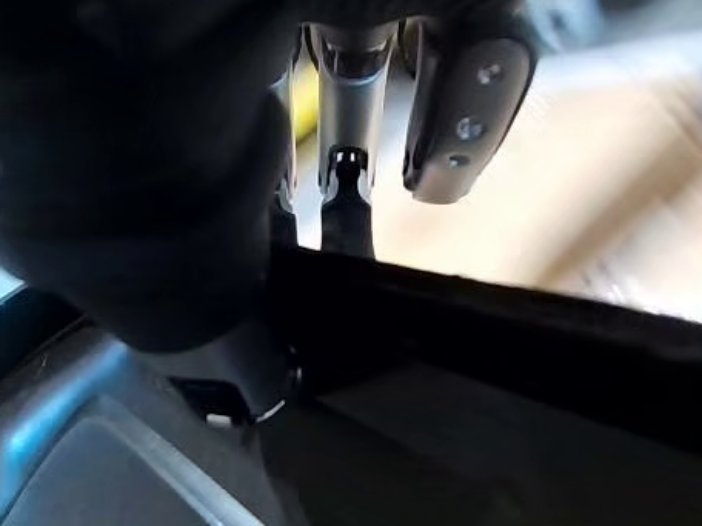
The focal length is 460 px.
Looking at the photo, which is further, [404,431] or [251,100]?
[404,431]

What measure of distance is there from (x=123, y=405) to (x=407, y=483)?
9.4 centimetres

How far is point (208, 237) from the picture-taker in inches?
2.62

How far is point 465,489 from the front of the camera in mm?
92

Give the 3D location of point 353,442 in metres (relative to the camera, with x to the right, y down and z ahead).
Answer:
(0.000, 0.039, 0.102)

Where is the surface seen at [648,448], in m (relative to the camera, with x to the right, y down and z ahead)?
(0.049, 0.031, 0.082)

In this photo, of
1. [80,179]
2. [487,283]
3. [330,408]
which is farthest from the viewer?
[330,408]

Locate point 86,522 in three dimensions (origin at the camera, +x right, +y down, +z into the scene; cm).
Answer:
(-7.5, 7.3, 12.7)

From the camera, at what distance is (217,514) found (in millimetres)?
108

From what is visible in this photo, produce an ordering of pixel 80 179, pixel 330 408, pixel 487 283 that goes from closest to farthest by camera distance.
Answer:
pixel 80 179 < pixel 487 283 < pixel 330 408

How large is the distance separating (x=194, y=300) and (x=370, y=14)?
2.04 inches

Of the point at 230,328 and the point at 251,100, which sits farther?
the point at 230,328

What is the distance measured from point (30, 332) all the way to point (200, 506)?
0.373 feet

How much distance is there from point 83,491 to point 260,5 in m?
0.145

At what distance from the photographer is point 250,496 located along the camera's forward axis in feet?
0.352

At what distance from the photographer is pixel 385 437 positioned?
3.91 inches

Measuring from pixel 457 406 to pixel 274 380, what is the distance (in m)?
0.039

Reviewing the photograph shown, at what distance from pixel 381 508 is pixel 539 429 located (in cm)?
3.5

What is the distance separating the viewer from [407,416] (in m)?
0.096

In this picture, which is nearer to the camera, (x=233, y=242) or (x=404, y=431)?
(x=233, y=242)

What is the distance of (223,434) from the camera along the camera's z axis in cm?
11.5

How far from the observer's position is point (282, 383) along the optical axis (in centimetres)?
10.5

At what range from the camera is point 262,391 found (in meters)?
0.102
